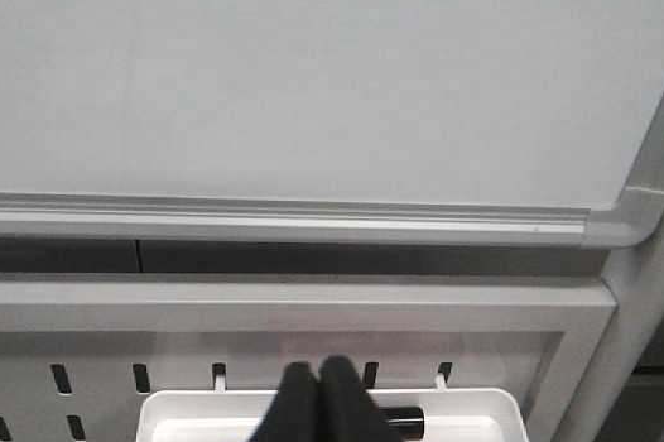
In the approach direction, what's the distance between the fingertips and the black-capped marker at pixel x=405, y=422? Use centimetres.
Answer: Looks like 18 cm.
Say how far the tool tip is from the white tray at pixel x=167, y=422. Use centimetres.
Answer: Roughly 23 cm.
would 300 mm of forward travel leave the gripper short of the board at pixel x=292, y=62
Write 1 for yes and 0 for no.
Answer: 0
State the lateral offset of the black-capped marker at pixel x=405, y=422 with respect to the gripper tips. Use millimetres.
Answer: 46 mm to the right to line up with the black-capped marker at pixel x=405, y=422.
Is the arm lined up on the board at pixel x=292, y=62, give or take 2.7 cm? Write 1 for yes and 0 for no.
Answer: 0
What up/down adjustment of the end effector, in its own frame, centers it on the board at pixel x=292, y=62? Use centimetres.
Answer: In the gripper's frame, the vertical correction needed to align with the board at pixel x=292, y=62 is 5 cm up.
